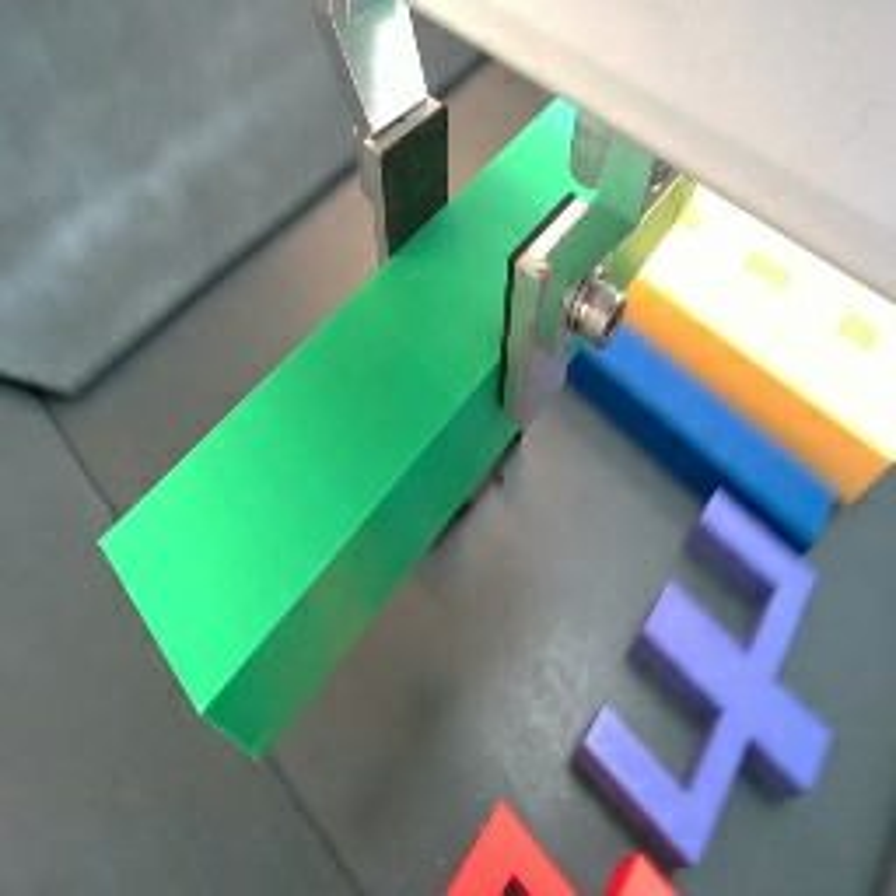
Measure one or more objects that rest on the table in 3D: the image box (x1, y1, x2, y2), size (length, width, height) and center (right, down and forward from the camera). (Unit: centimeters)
1. purple puzzle piece: [578, 490, 830, 864]; [16.0, 10.0, 3.0]; [16.0, 10.7, 32.1] cm
2. blue block: [570, 329, 836, 550]; [17.3, 4.1, 3.7]; [17.1, -0.4, 38.8] cm

